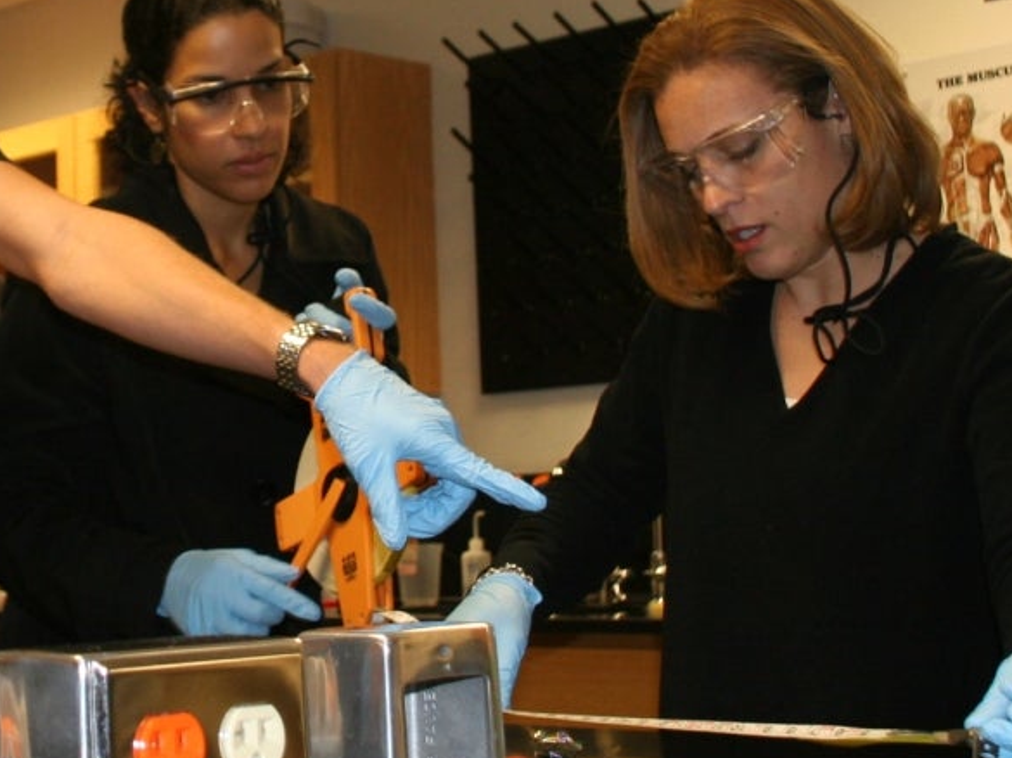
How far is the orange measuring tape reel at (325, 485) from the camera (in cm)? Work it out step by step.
Edge pixels: (373, 291), (292, 569)
True size ≈ 25.1 cm
Size in pixels = √((373 - 292)² + (569 - 291)²) = 290 px
Focal length ≈ 1900 px
Depth = focal length × true size / size in pixels = 1900 × 25.1 / 290 = 164.4 cm
